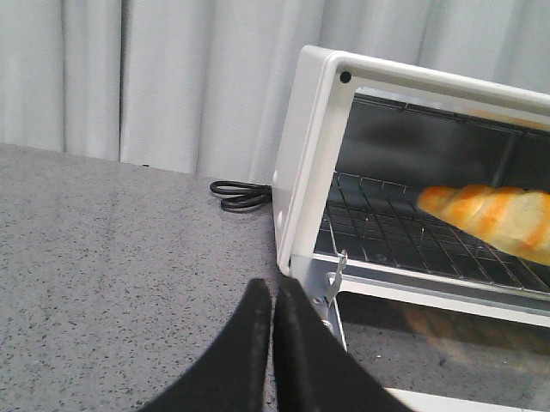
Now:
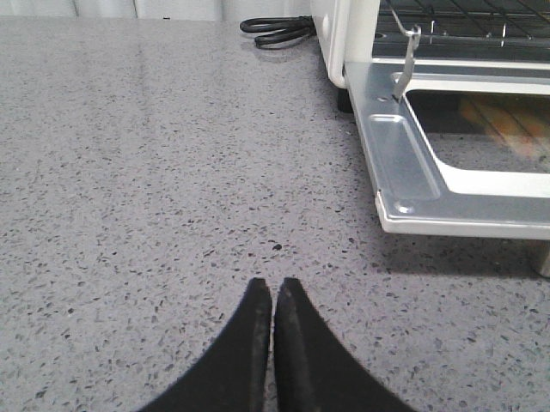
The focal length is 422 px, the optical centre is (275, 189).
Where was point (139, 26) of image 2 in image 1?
[120, 171]
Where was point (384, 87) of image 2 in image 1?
[319, 287]
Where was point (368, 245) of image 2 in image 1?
out of view
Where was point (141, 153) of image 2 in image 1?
[103, 319]
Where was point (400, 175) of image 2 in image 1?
hidden
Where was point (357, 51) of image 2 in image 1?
[301, 247]
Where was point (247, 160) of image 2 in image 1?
[198, 336]
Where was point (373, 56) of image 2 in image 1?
[314, 251]
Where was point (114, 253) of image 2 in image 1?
out of view
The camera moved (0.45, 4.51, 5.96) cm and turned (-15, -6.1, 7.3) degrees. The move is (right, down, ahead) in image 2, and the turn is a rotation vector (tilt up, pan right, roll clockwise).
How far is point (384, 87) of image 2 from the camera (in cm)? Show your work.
In image 1: (319, 287)
Lens distortion: small
Corrected for the turn = (319, 287) rotated by (15, 6.1, -7.3) degrees = (369, 167)
Disparity in y = 167 - 87 = 80 px
Pixels from centre = 167 - 189 = -22 px
Depth = (focal length * move down - pixels from centre * move ahead) / disparity = (422 * 4.51 - (-22) * 5.96) / 80 = (1903.22 - (-131.12)) / 80 = 2034.34 / 80 = 25.4 cm
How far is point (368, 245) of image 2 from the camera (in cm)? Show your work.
In image 1: out of view, so can't triangulate
Depth ~ 19.8 cm
